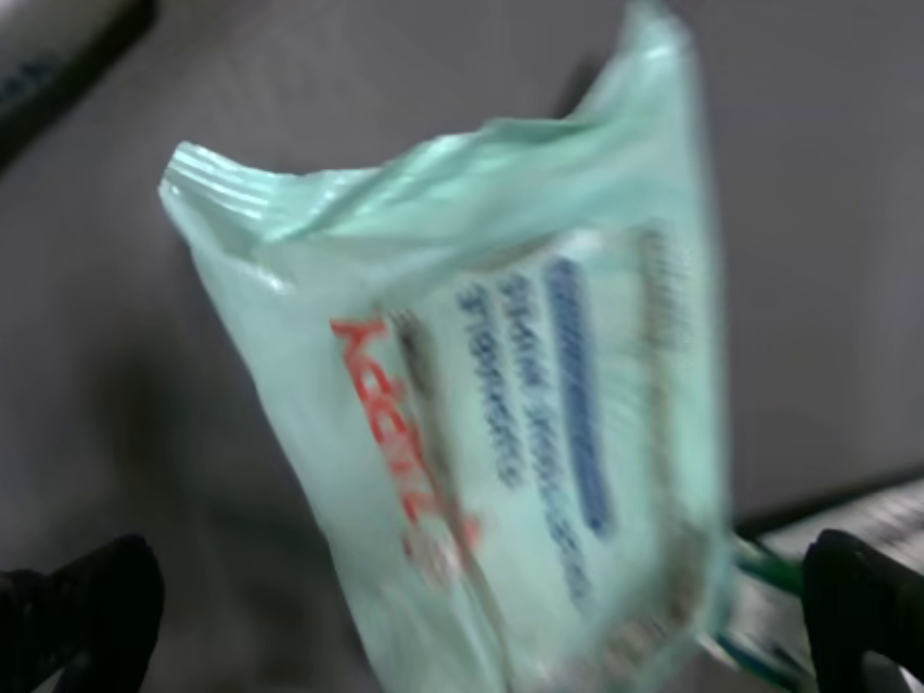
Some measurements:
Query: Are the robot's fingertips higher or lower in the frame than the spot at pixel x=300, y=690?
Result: higher
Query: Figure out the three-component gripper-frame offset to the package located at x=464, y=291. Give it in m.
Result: left by 0.002 m / up by 0.043 m / forward by 0.007 m
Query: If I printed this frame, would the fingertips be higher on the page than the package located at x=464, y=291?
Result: no
